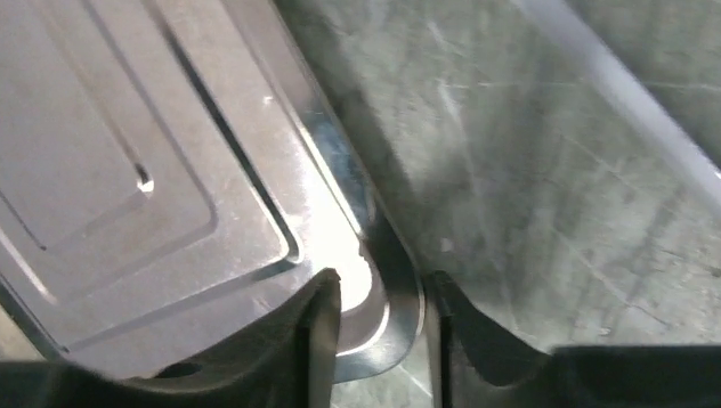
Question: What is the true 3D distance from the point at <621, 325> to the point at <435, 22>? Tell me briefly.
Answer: The point at <621, 325> and the point at <435, 22> are 9.5 centimetres apart.

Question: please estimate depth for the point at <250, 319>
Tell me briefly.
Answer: The camera is separated from the point at <250, 319> by 19.3 centimetres.

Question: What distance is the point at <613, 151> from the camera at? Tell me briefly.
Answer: The z-distance from the camera to the point at <613, 151> is 11.4 centimetres.

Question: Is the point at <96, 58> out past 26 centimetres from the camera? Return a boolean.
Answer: false

